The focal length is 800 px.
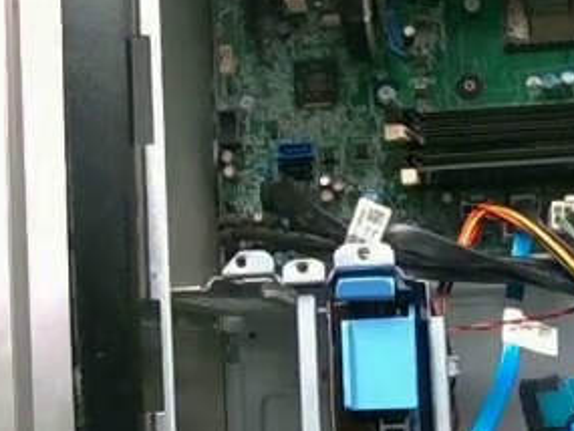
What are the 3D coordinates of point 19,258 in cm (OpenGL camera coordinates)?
(-13.6, -2.3, -42.2)

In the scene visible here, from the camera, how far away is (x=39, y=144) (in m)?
0.43

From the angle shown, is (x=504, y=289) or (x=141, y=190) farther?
(x=504, y=289)

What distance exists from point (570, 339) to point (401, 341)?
0.573 feet

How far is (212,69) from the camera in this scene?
1.311 ft

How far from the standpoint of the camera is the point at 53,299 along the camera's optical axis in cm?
41.5

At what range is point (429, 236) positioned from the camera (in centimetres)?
29.9

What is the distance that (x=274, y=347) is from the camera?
1.266 ft

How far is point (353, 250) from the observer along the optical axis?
9.08 inches

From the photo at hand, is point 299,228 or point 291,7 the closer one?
point 299,228

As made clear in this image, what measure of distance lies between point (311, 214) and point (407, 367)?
0.345ft

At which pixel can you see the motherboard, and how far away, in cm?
[520,13], 37.8 cm

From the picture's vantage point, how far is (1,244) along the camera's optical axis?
16.72 inches

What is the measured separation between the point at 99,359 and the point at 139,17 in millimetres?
99

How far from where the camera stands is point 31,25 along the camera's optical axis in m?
0.44

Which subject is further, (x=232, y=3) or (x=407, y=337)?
(x=232, y=3)

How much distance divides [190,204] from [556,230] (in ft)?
0.51

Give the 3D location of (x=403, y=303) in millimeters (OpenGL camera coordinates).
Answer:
(35, -26, -237)
